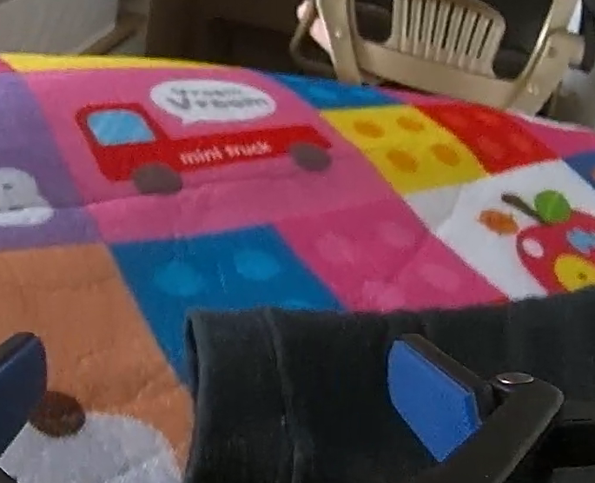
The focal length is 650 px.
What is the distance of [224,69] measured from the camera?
0.502m

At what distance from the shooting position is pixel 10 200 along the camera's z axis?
30.0cm

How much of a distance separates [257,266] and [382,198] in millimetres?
112

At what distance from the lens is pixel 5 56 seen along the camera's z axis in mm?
468

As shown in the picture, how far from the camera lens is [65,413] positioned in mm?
212

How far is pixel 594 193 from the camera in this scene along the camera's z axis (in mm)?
477

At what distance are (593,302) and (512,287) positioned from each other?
0.061 metres

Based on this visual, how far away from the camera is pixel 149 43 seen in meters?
1.419

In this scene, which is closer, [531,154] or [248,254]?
[248,254]

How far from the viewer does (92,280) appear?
0.904ft

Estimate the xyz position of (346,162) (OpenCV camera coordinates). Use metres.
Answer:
(0.031, -0.050, 0.416)

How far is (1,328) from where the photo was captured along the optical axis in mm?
232

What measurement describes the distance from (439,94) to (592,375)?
0.834 meters

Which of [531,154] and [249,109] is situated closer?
[249,109]

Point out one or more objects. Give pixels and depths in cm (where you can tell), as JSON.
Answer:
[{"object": "colourful play mat", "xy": [213, 203], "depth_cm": 35.1}, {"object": "black folded garment", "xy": [547, 369]}]

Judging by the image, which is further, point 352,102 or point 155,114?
point 352,102

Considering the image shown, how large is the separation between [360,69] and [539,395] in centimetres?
99.7

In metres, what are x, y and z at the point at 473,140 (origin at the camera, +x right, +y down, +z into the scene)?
(0.138, -0.076, 0.491)
